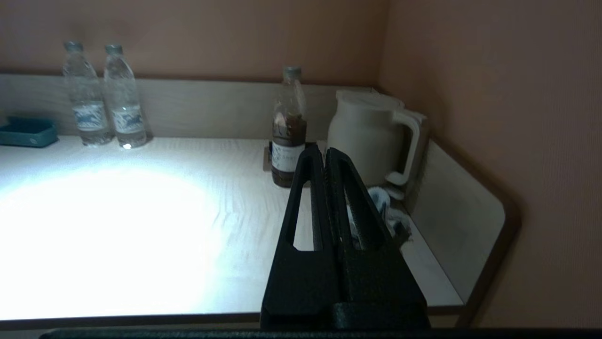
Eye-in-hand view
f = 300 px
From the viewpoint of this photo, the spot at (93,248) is 43 centimetres away.
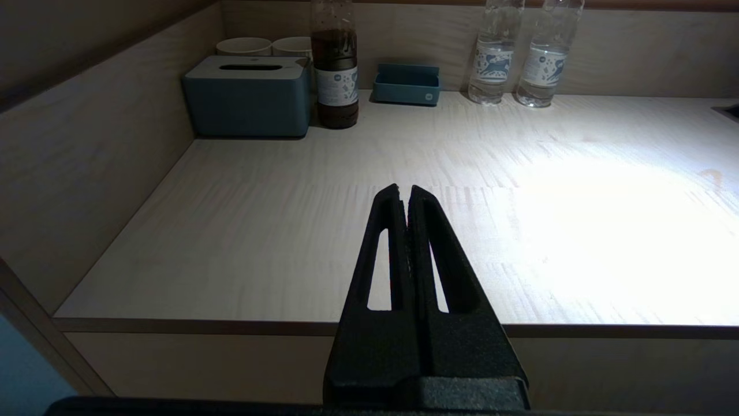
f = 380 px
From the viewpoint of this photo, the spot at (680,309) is 33 centimetres away.
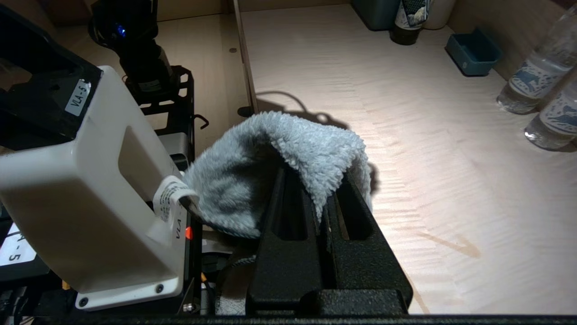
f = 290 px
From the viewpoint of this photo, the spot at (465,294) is 35 centimetres away.
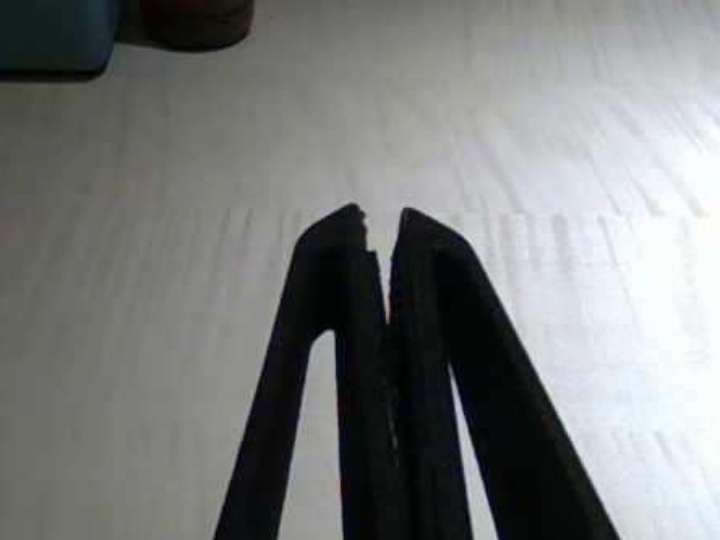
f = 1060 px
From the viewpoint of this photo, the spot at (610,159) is 52 centimetres away.
